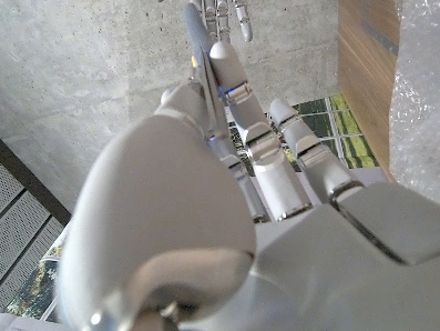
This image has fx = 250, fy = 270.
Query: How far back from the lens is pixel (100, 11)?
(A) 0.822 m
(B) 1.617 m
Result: (A) 0.822 m
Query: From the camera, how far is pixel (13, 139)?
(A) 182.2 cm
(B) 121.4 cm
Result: (B) 121.4 cm
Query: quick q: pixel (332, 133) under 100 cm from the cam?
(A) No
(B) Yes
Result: (B) Yes
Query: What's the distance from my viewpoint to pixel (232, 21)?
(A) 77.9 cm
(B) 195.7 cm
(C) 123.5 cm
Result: (A) 77.9 cm
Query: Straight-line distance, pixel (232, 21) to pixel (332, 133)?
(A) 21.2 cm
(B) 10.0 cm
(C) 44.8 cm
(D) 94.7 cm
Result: (C) 44.8 cm
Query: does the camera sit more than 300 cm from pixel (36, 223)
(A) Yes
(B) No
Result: (B) No
